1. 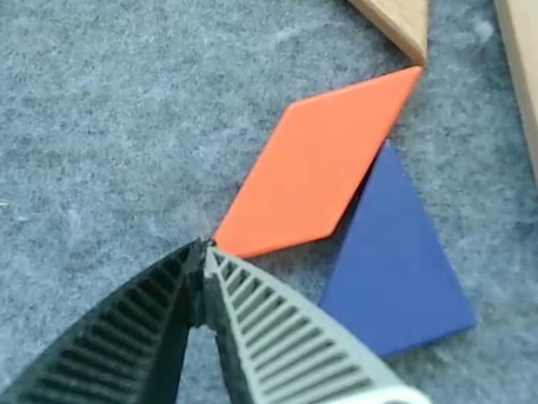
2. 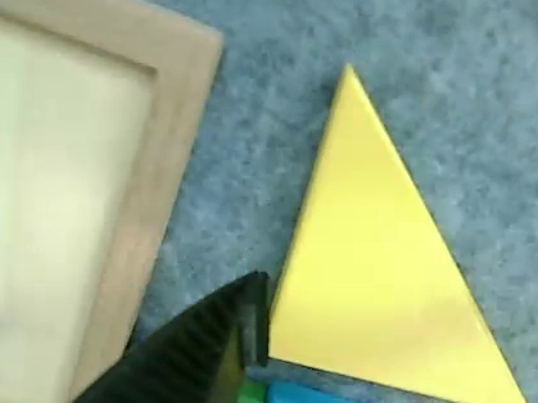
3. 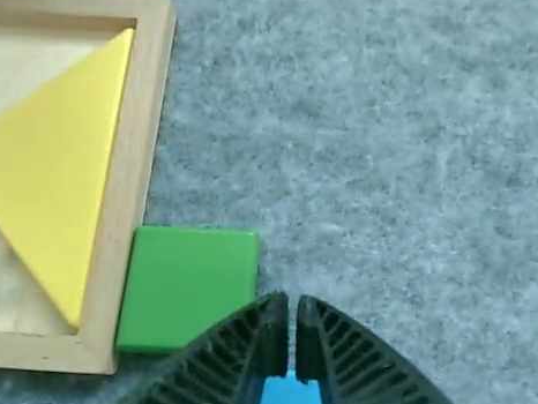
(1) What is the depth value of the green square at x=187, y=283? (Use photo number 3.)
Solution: 5.8 in
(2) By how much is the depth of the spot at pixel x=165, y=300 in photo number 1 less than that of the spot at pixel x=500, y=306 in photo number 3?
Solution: 1.5 in
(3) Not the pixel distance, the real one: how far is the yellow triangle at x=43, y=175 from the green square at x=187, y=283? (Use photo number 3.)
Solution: 2.1 in
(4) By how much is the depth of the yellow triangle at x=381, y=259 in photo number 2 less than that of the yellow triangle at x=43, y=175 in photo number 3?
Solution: 1.3 in
